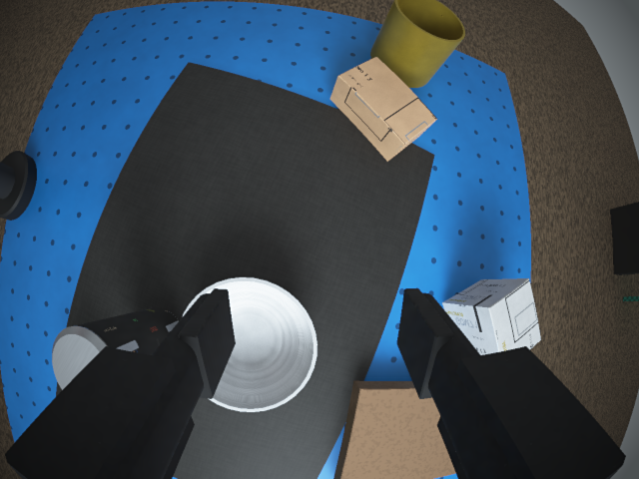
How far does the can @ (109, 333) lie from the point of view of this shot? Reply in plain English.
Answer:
The camera is 127 mm from the can @ (109, 333).
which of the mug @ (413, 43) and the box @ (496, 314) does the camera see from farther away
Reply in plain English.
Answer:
Probably the mug.
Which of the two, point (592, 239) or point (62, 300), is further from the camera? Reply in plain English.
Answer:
It's point (592, 239).
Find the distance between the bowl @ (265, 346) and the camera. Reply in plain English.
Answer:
Maybe 250 mm.
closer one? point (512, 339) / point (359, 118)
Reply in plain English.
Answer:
It looks like point (512, 339) is nearer.
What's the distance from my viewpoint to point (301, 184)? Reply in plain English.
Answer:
It's about 279 mm away.
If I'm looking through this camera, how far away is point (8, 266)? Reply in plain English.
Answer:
I'd say 207 mm.
